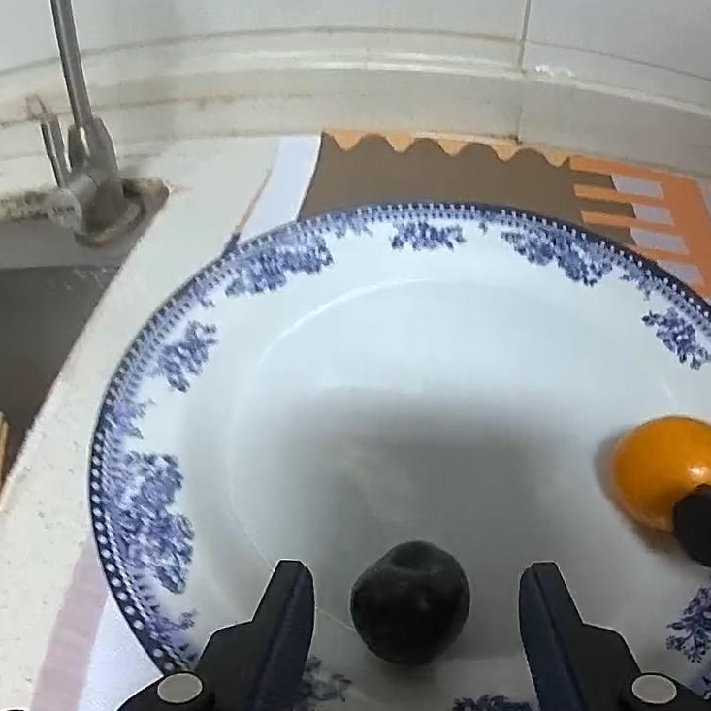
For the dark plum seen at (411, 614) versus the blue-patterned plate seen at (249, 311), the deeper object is the blue-patterned plate.
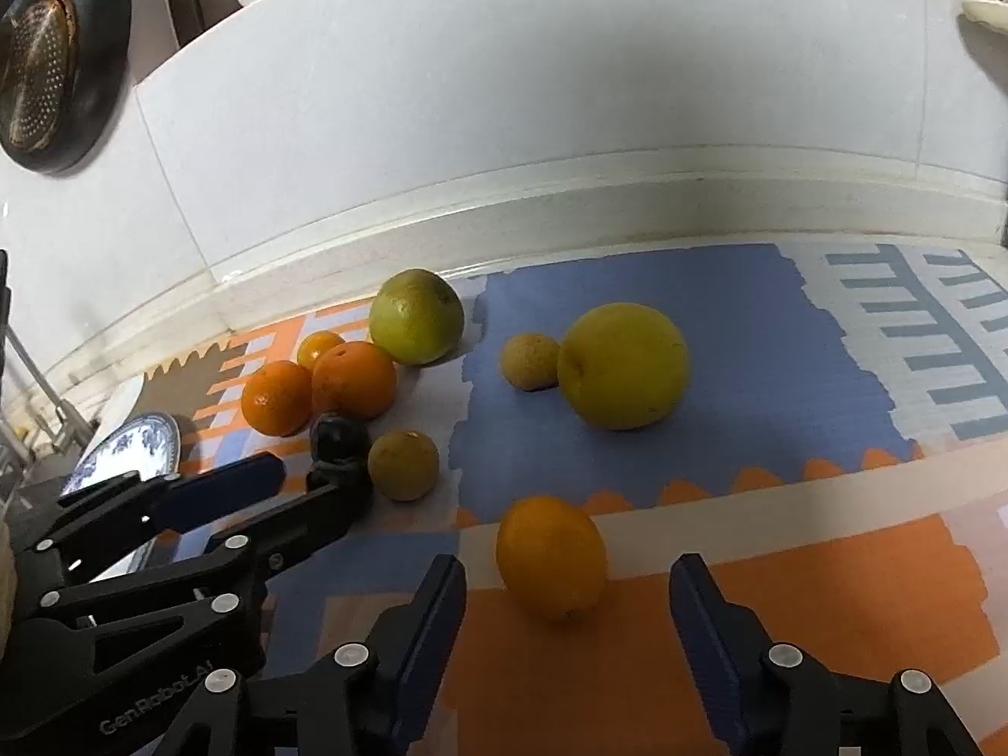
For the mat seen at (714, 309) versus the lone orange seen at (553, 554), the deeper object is the mat.
